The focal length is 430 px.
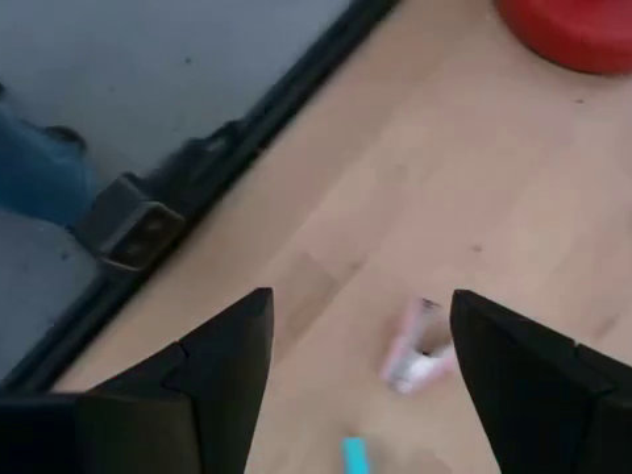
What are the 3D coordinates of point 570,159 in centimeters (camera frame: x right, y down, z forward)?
(16.7, -5.0, 27.3)

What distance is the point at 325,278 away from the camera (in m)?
0.271

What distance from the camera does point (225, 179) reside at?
0.284 meters

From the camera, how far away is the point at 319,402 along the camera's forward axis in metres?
0.258

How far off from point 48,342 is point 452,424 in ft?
0.831

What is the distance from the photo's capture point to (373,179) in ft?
0.917

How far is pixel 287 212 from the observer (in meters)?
0.279

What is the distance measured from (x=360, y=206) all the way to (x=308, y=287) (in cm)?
6.2

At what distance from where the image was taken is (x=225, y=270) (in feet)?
0.904

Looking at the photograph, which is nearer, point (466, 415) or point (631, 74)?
point (466, 415)

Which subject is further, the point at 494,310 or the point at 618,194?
the point at 618,194

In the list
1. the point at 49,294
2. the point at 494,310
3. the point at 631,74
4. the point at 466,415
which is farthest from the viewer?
the point at 49,294

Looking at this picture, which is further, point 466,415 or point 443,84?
point 443,84

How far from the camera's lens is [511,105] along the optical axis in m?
0.282

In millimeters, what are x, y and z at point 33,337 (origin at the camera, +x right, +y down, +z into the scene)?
(-223, 80, 341)

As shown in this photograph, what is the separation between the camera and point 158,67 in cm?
66.9

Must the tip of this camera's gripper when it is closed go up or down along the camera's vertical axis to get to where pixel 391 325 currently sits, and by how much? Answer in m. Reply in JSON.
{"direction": "down", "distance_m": 0.036}

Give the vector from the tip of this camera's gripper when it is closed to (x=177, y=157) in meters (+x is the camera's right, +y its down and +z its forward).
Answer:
(-0.093, -0.064, 0.137)

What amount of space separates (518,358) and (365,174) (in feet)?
0.705

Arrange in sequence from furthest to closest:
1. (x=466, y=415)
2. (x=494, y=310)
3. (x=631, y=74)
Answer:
(x=631, y=74) > (x=466, y=415) > (x=494, y=310)

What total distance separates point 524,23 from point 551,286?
174 mm

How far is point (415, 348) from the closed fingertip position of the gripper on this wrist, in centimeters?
16.4

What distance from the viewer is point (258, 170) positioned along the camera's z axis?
0.938ft

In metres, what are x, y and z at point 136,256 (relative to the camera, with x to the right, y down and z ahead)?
(-0.102, 0.011, 0.246)

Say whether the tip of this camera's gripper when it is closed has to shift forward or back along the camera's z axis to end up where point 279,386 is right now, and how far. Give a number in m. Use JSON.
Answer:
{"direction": "forward", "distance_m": 0.153}

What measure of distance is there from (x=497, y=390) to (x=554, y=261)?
0.702 ft

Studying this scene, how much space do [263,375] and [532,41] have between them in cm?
29.2
